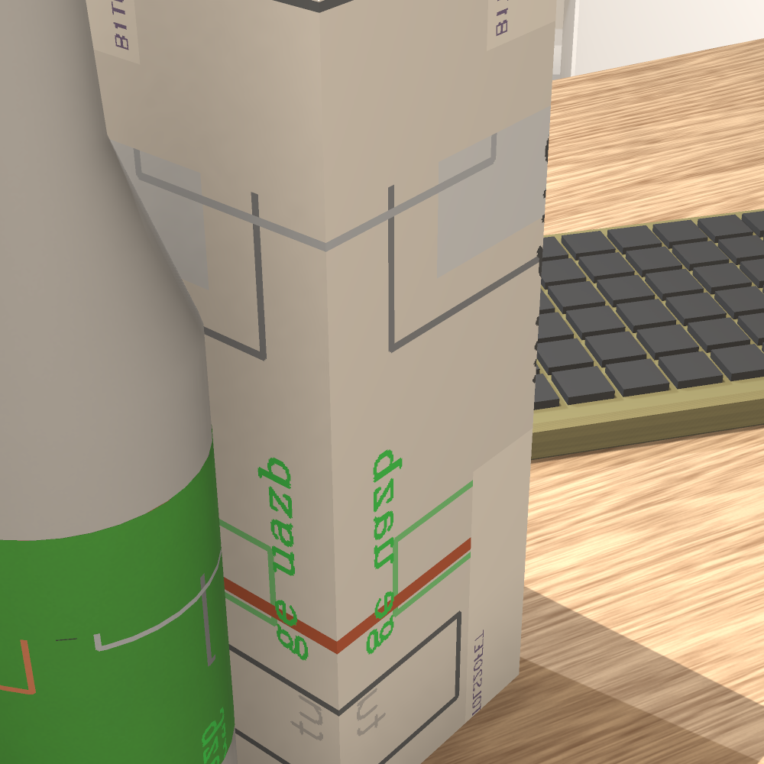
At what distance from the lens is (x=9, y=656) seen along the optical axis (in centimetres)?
28.2

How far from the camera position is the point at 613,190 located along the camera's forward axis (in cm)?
66.3

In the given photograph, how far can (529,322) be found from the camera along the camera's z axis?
34.3 cm

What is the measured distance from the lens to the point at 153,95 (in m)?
0.290

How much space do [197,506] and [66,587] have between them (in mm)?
29

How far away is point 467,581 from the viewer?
36.2cm

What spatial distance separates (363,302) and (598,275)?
28.3 centimetres

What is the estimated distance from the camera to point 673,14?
1499mm

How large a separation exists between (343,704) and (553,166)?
397mm

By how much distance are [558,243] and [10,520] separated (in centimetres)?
35.2

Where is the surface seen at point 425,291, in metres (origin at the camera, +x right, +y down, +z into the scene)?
(0.009, -0.018, 0.306)

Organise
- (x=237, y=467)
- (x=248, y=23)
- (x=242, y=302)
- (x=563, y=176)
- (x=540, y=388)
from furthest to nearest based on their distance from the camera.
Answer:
(x=563, y=176) → (x=540, y=388) → (x=237, y=467) → (x=242, y=302) → (x=248, y=23)

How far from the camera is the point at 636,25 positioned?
5.100 ft

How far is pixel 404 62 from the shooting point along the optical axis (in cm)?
27.5

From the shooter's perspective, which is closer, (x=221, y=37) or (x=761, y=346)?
(x=221, y=37)

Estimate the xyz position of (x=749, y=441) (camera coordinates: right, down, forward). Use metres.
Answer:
(0.120, 0.019, 0.497)

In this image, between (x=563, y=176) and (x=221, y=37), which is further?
(x=563, y=176)

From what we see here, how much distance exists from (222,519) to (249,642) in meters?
0.033

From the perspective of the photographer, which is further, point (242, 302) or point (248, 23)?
point (242, 302)

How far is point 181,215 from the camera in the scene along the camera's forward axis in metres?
0.299

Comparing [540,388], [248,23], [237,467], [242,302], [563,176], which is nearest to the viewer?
[248,23]

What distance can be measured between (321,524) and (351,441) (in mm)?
20

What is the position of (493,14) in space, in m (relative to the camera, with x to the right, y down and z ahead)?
(0.021, -0.070, 0.291)
